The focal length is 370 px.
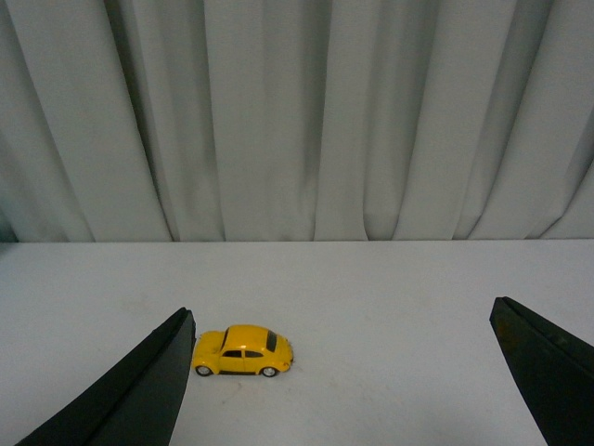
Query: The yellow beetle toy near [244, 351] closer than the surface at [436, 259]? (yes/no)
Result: Yes
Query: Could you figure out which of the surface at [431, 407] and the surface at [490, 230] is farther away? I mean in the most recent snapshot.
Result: The surface at [490, 230]
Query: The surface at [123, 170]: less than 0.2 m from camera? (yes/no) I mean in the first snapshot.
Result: No
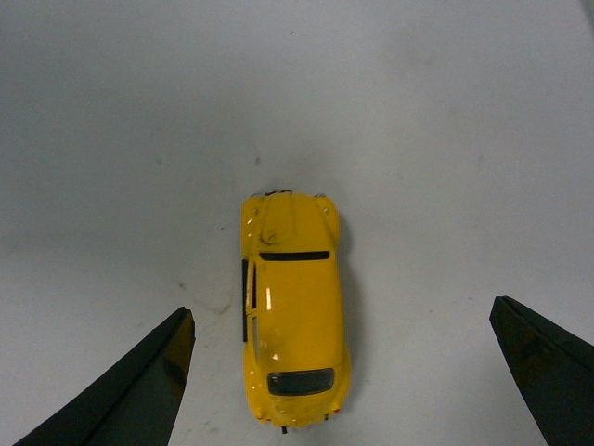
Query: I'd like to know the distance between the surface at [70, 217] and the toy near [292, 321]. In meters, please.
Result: 0.125 m
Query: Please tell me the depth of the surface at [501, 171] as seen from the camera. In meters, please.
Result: 0.234 m
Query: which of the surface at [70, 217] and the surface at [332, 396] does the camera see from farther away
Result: The surface at [70, 217]
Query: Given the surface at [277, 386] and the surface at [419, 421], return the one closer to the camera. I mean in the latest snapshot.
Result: The surface at [277, 386]
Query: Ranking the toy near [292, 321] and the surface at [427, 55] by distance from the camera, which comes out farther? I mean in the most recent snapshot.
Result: The surface at [427, 55]
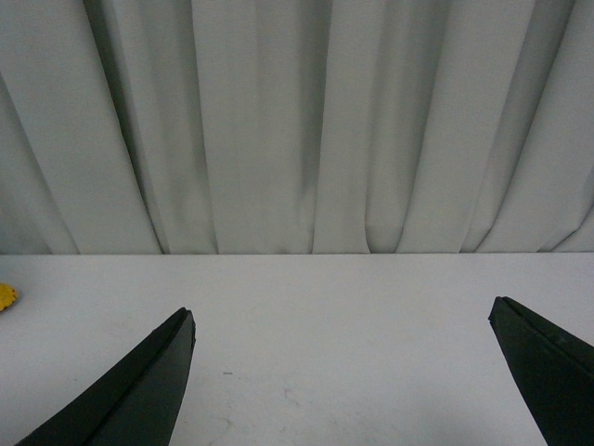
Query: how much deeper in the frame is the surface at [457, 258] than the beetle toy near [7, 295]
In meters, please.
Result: 0.090 m
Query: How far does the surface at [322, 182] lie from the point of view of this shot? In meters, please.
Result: 0.479 m
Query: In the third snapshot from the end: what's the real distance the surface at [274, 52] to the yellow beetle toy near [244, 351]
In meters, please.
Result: 0.308 m
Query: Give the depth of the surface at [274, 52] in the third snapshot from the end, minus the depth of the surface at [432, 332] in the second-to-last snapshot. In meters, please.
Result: 0.201 m
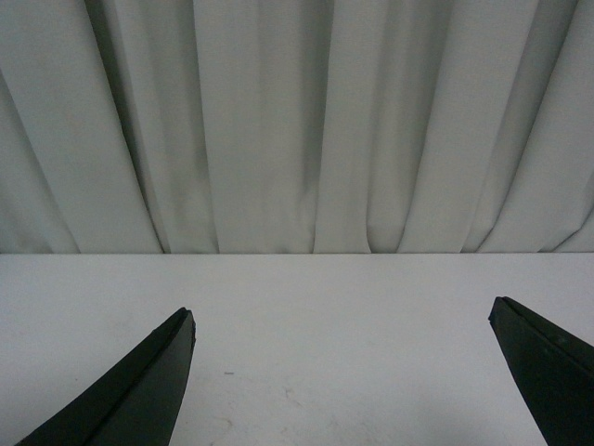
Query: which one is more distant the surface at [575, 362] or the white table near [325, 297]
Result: The white table near [325, 297]
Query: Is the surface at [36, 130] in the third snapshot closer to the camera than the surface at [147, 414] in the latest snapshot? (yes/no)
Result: No
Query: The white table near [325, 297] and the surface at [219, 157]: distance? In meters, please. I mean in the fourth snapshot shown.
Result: 0.228 m
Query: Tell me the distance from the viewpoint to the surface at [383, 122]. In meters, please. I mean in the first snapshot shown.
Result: 0.451 m
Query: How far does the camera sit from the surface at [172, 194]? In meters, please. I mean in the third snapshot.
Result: 0.503 m
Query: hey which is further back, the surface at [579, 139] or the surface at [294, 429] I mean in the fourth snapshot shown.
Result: The surface at [579, 139]
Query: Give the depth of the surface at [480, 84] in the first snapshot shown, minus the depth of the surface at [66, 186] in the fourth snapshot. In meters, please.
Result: -0.085 m
